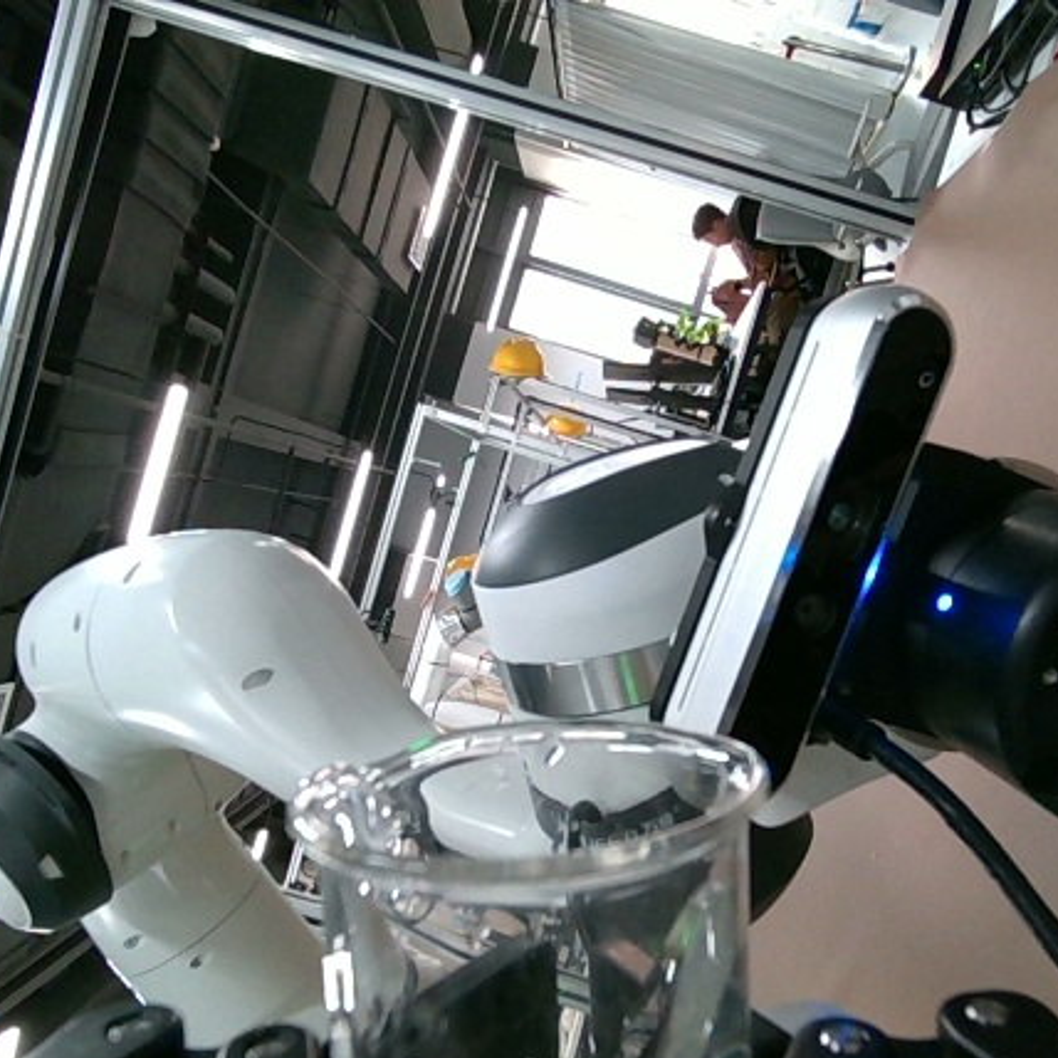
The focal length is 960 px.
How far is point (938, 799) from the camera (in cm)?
22.0
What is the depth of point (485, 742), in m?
0.124
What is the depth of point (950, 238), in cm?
107.6
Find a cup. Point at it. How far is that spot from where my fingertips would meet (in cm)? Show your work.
Where the fingertips would meet: at (580, 945), depth ≈ 16.4 cm
Cup: at (535, 883), depth ≈ 8.7 cm
Ahead = object depth - fingertip depth = 8.7 - 16.4 = -7.7 cm
Right of the fingertips ≈ 0.1 cm
Down from the fingertips ≈ -3.4 cm
Total distance = √(ahead² + right² + down²) = √((-7.7)² + 0.1² + (-3.4)²) = 8.4 cm
